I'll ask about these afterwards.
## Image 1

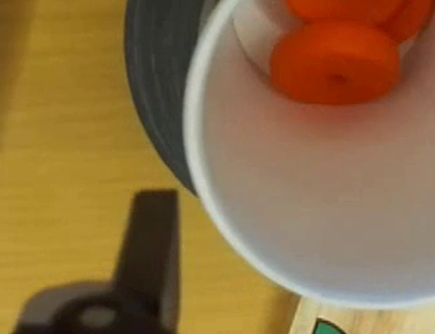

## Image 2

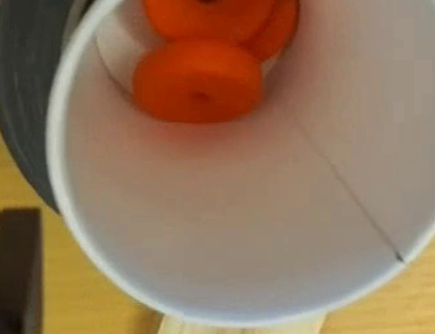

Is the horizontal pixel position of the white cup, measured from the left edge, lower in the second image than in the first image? yes
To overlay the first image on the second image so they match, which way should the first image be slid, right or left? left
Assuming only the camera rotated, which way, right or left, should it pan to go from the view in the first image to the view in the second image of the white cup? right
